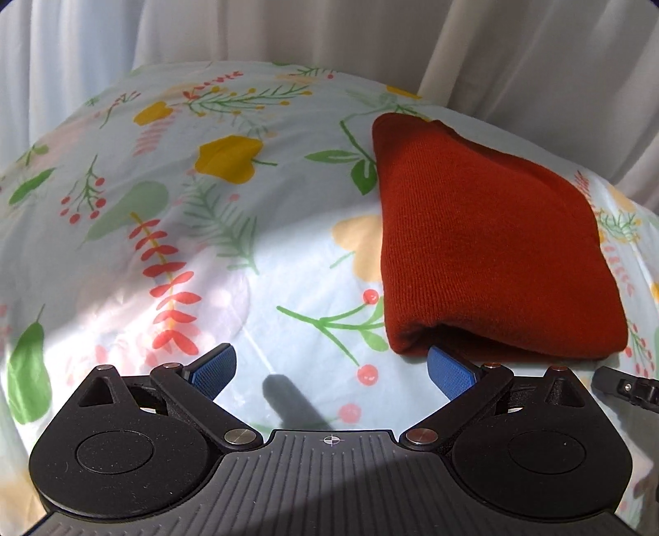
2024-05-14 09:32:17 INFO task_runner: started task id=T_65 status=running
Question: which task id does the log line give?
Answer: The task id is T_65.

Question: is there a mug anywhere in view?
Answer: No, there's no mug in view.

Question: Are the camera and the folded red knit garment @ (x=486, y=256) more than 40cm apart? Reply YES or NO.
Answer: NO

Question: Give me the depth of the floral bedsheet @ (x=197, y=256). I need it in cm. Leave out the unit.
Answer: 21.2

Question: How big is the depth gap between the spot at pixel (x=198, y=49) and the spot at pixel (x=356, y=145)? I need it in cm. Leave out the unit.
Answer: 12.1

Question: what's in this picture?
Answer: A black gripper with blue pads is in front of a folded rust-red knit item lying on a white sheet with a leaf and berry print.

